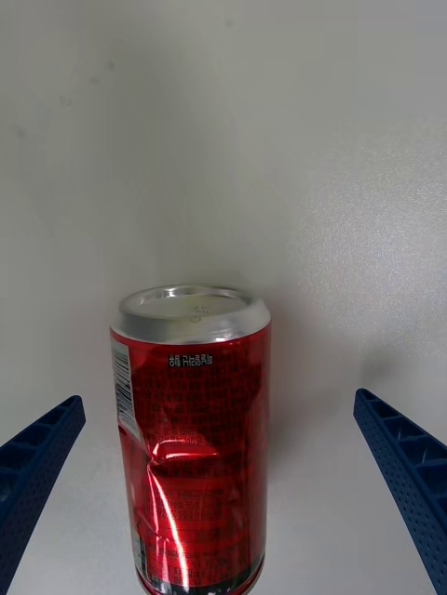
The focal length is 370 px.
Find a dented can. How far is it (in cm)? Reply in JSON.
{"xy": [195, 437], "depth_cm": 10.7}
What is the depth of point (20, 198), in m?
0.15
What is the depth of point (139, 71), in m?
0.13
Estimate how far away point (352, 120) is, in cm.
12.2
